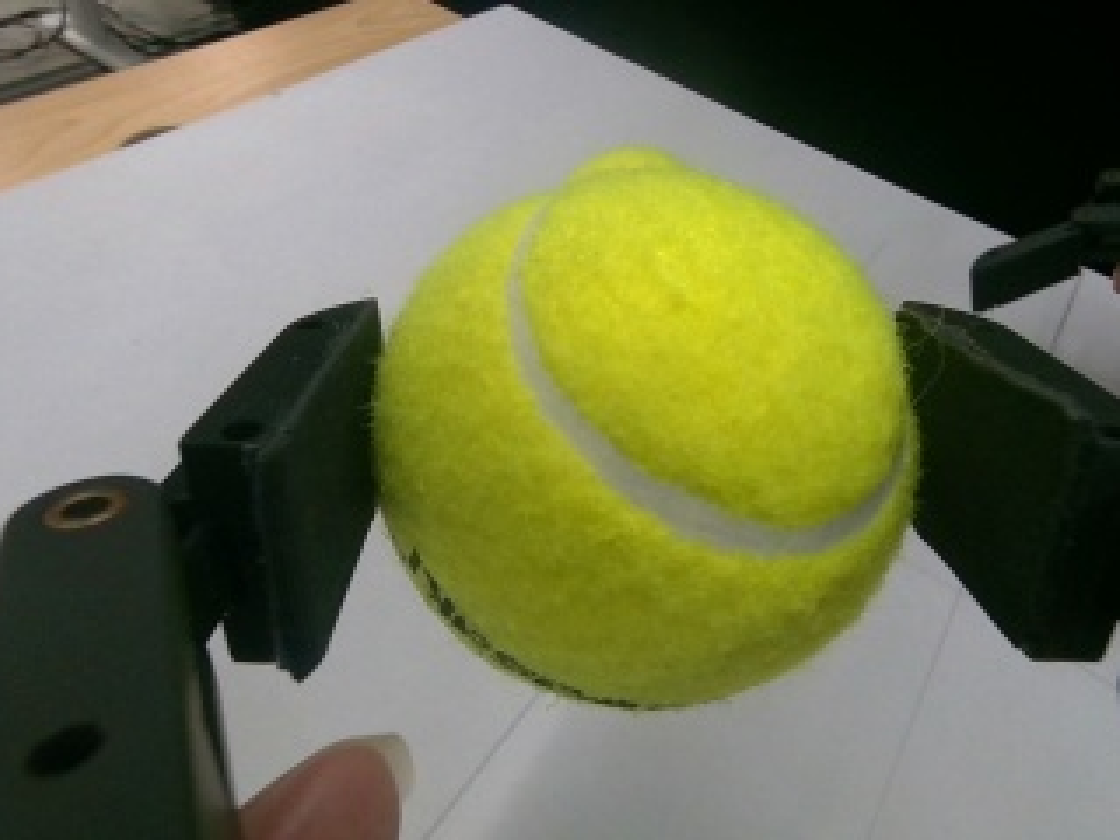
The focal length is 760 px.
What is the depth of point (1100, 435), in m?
0.073
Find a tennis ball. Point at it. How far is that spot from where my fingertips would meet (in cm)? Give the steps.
Where the fingertips would meet: pixel (621, 387), depth ~ 10.8 cm
Tennis ball: pixel (645, 428), depth ~ 6.3 cm
Ahead = object depth - fingertip depth = 6.3 - 10.8 = -4.5 cm
Right of the fingertips ~ 0.0 cm
Down from the fingertips ~ 0.5 cm
Distance = sqrt(ahead**2 + right**2 + down**2) = sqrt((-4.5)**2 + 0.0**2 + 0.5**2) = 4.5 cm
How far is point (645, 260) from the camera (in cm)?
6.7
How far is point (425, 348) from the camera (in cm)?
7.2
